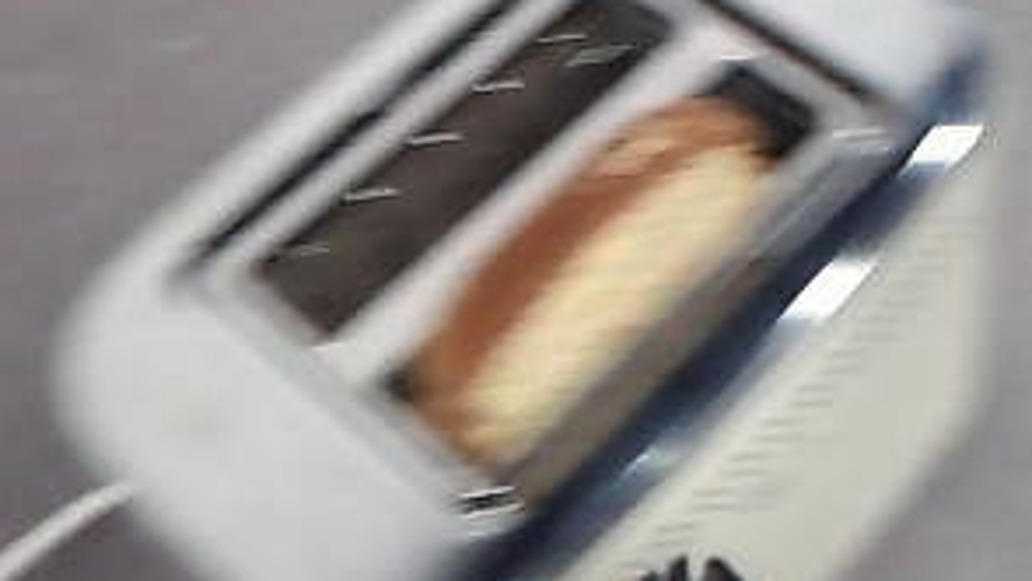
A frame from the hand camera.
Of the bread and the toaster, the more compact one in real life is the bread.
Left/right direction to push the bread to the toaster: left.
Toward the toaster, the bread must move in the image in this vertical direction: down.
